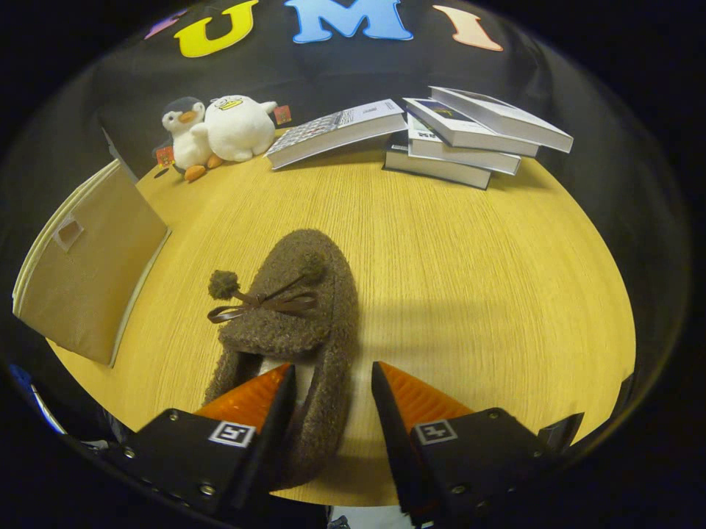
point <409, 147> z distance from camera (metres):
0.309
Euclidean point <301, 102>–point <467, 341> (metres):
0.688
shallower of point <271, 204> and point <267, 109>:
point <271, 204>
farther object (point <358, 298> | point <216, 181>):
point <216, 181>
